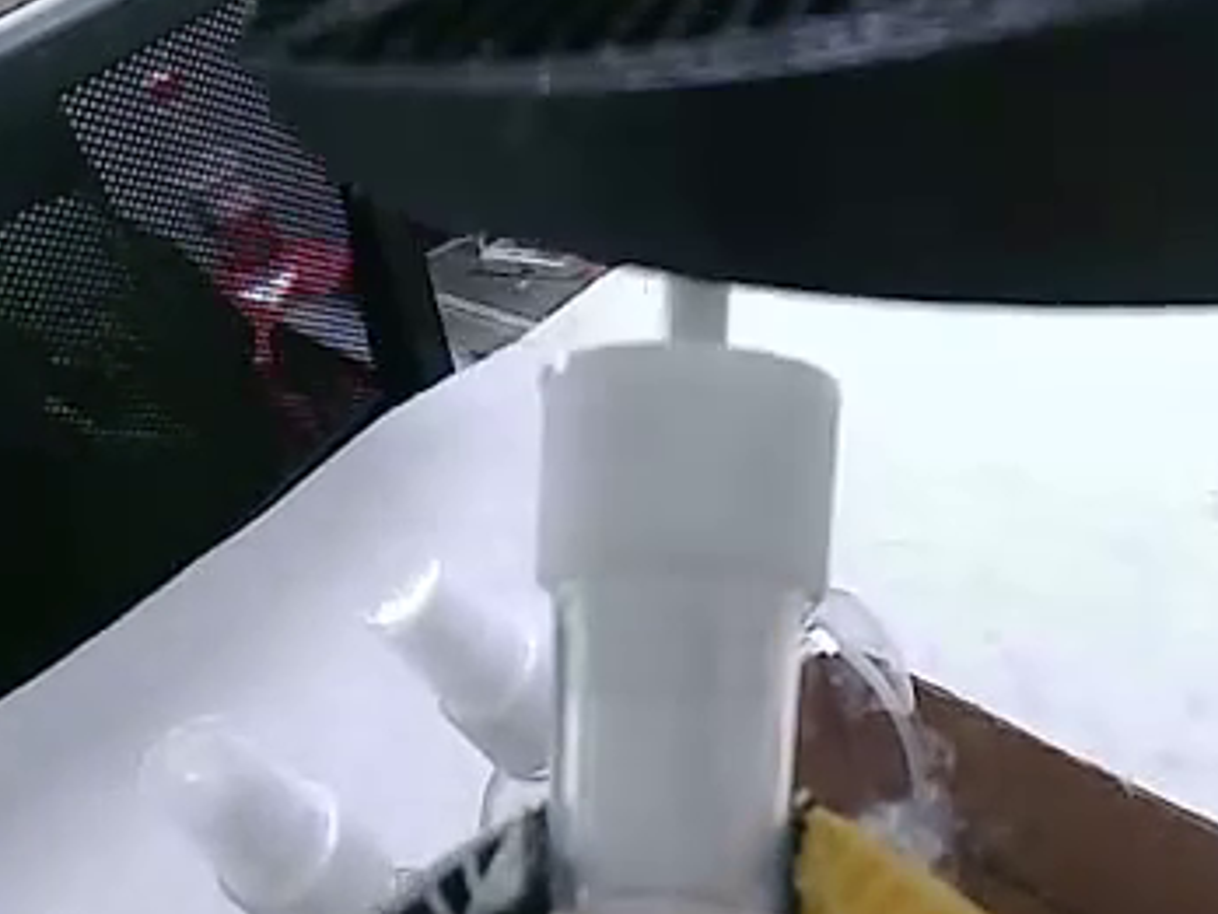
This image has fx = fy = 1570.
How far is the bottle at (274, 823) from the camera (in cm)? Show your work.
Real span ≈ 1.9 cm
Edges: (214, 868), (321, 789)
Span in the image = √((321 - 214)² + (868 - 789)²) = 133 px
Distance = focal length · real span / span in the image = 1570 · 1.9 / 133 = 22.4 cm
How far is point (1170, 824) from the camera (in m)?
0.293
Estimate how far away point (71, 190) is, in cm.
53.4
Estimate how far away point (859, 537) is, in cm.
46.5
